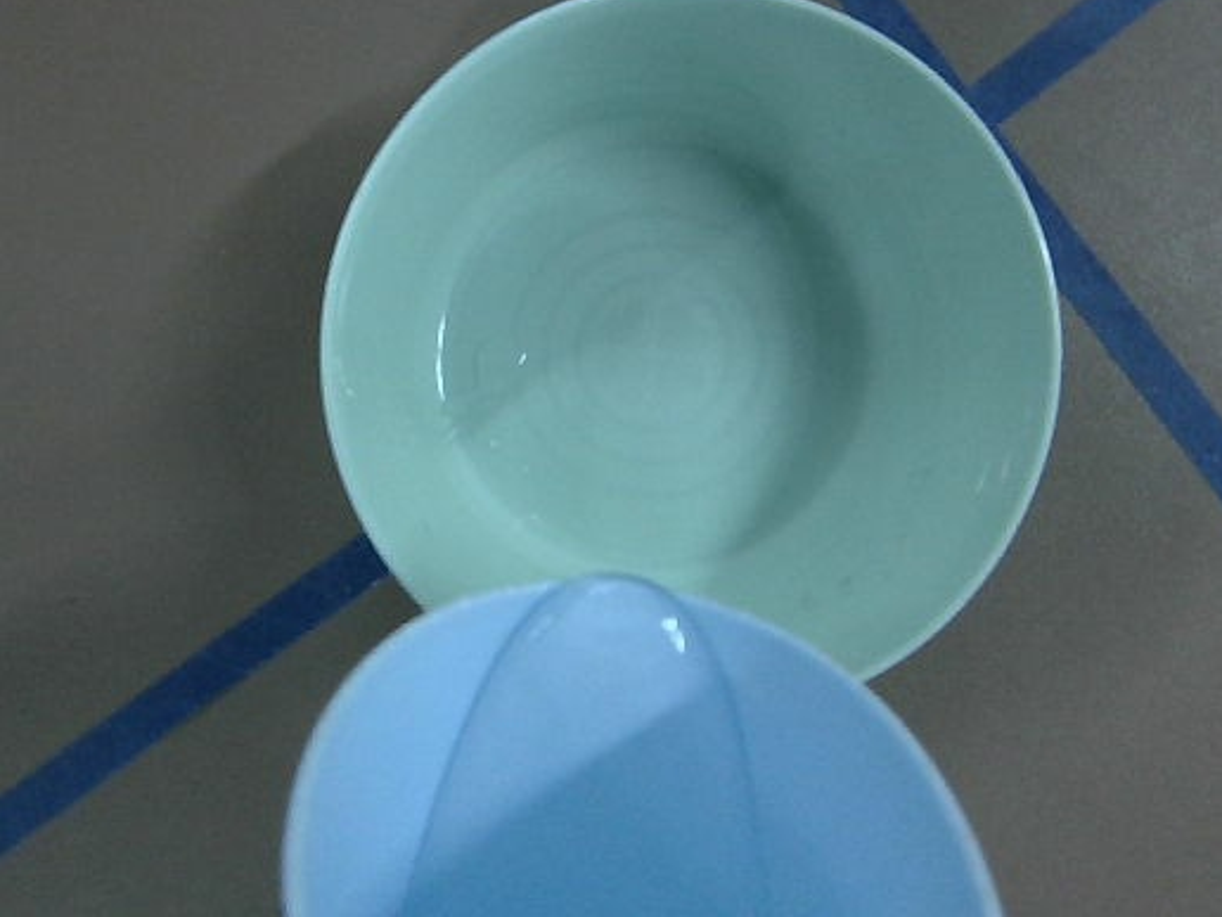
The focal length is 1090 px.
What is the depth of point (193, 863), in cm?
21.6
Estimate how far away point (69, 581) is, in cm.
21.9
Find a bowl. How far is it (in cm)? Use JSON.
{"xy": [692, 311], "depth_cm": 21.3}
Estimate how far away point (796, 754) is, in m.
0.150
